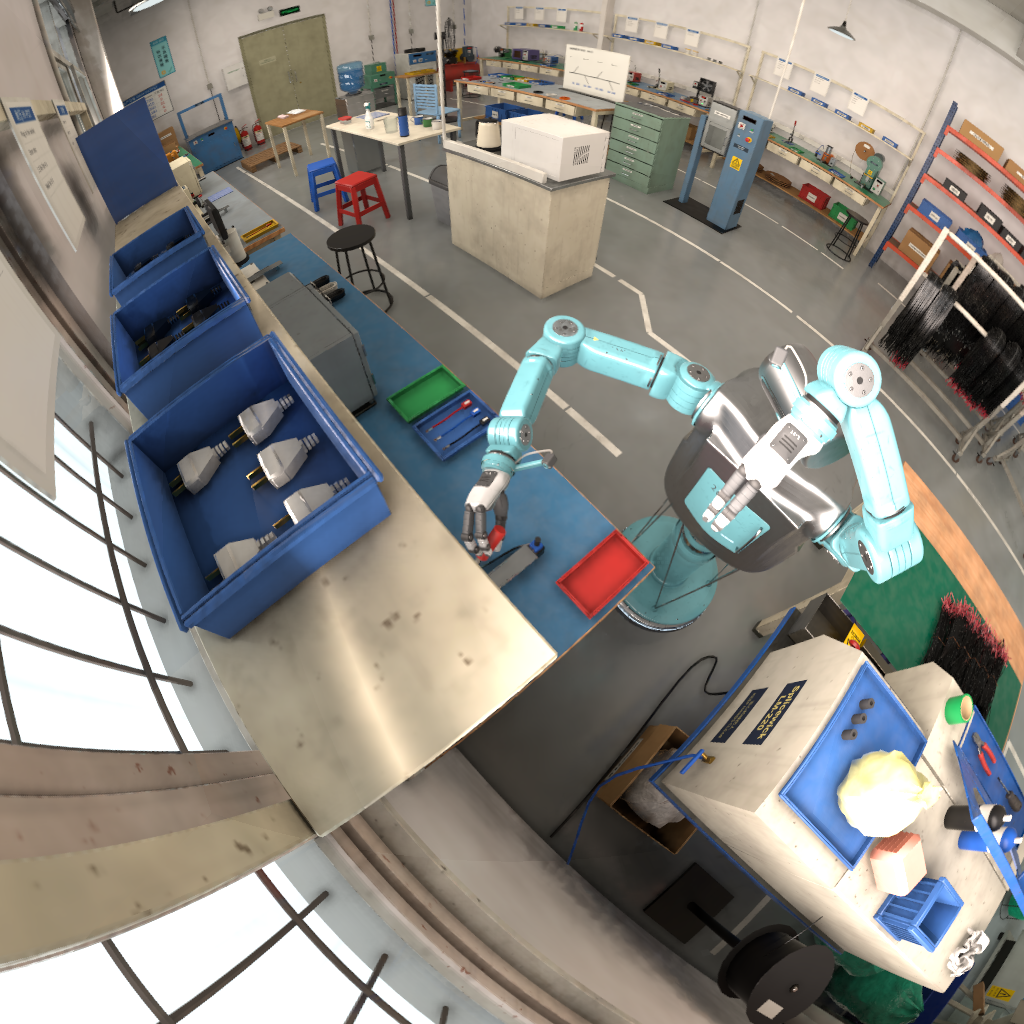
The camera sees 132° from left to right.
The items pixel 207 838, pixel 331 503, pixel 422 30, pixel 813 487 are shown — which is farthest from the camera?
pixel 422 30

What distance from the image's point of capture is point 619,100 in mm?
3232

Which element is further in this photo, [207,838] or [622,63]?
[622,63]

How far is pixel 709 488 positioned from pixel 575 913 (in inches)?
44.15

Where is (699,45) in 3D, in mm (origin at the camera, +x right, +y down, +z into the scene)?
(2601, -6470, 3293)

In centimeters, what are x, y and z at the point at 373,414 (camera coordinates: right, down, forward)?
(-41.0, -28.8, 125.2)

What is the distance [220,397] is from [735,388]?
88.0 centimetres

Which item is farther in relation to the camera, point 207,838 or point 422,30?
point 422,30

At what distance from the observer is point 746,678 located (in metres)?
1.166

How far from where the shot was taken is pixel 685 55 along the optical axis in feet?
11.691

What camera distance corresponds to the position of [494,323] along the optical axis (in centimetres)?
256.5

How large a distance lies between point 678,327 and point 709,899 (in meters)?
3.179

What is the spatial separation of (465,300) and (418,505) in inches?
107.14

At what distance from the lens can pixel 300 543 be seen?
26.4cm

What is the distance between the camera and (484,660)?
27.9 centimetres

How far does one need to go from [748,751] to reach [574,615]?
0.530 meters

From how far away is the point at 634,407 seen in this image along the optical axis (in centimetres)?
230.1

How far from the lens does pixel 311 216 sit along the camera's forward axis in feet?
10.918

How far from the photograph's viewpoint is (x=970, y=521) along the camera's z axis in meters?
2.070

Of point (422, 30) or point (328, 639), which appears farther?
point (422, 30)

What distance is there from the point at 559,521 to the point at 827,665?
29.85 inches

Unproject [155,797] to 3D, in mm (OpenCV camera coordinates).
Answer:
(-264, 212, 205)

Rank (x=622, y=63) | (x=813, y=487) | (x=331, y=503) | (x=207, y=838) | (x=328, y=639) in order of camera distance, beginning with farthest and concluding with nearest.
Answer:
(x=622, y=63) > (x=813, y=487) > (x=328, y=639) > (x=331, y=503) > (x=207, y=838)
